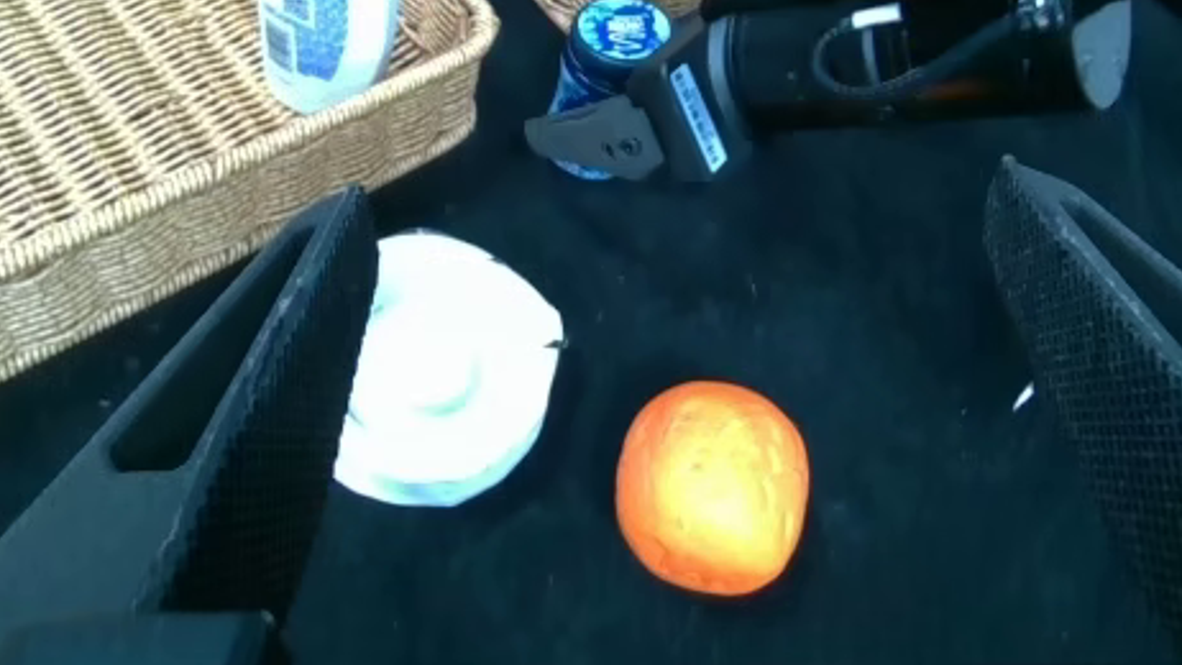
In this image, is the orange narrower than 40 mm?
No
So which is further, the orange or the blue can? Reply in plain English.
The blue can is more distant.
